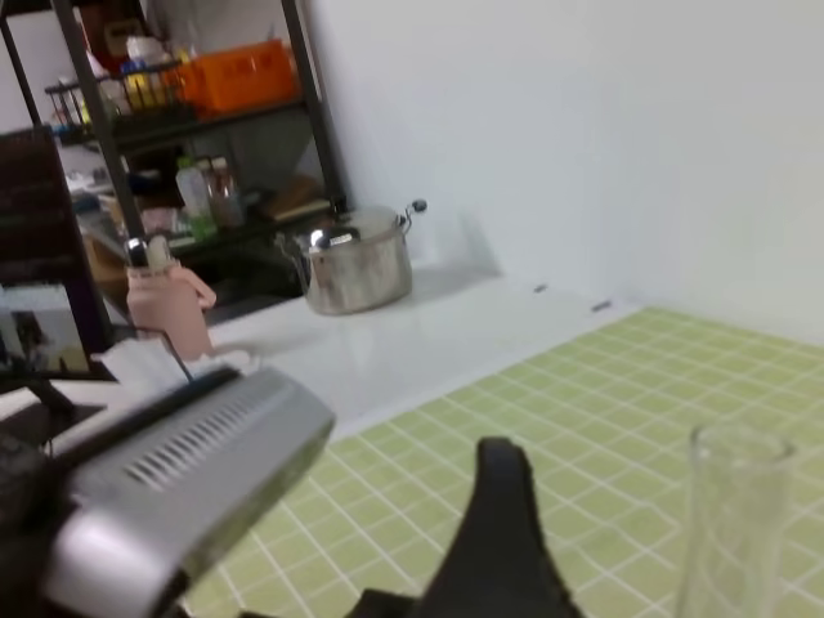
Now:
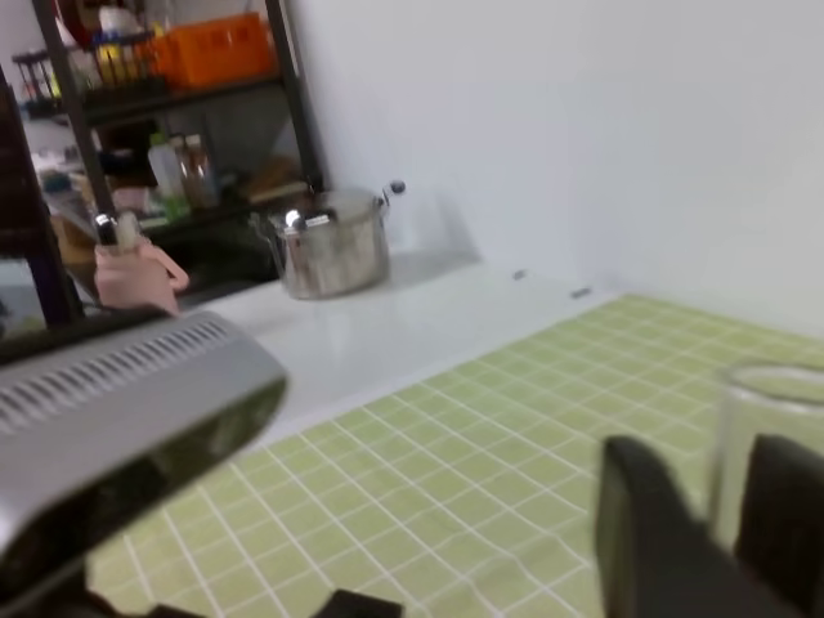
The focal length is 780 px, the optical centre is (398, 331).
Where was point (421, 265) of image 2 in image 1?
[443, 281]
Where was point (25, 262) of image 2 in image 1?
[62, 287]
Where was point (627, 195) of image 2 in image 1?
[644, 209]
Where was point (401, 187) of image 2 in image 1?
[422, 206]
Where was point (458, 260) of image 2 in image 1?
[480, 275]
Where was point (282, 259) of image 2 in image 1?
[307, 276]
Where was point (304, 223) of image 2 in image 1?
[328, 242]
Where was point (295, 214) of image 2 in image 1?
[319, 233]
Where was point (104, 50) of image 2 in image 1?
[133, 79]
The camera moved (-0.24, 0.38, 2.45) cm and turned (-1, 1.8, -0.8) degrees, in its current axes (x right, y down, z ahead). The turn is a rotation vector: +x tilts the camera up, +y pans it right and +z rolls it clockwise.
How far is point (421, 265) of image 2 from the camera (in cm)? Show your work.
In image 1: (443, 281)
Lens distortion: small
Without the rotation = (443, 281) rotated by (1, -1.8, 0.8) degrees = (419, 268)
Shift in y = 268 - 265 = 3 px, too small to triangulate
Depth ≈ 144.9 cm
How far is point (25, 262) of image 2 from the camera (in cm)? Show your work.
In image 1: (62, 287)
Lens distortion: small
Without the rotation = (62, 287) rotated by (1, -1.8, 0.8) degrees = (33, 268)
Shift in x = 33 - 25 = 8 px, too small to triangulate
Depth ≈ 93.4 cm
